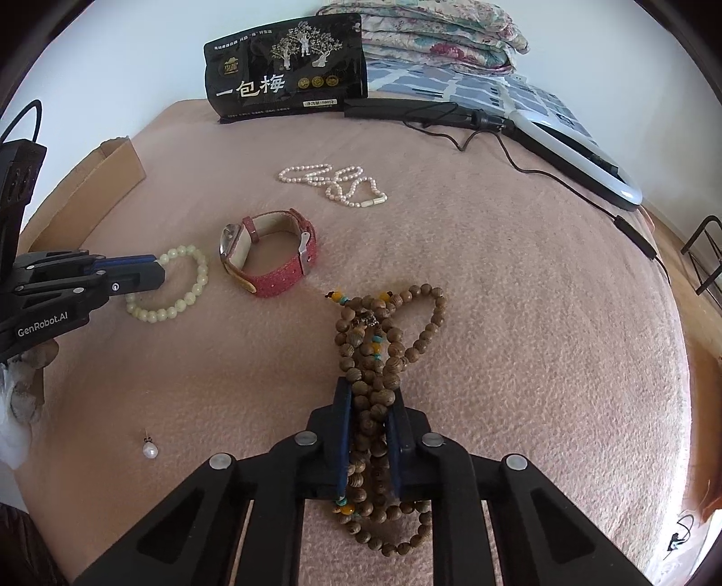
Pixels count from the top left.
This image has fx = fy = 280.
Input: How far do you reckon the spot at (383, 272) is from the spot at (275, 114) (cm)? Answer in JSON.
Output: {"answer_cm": 33.3}
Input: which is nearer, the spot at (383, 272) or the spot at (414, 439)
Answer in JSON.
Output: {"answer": "spot at (414, 439)"}
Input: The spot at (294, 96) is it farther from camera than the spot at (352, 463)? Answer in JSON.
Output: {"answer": true}
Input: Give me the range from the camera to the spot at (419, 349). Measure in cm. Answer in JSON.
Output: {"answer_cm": 13.2}
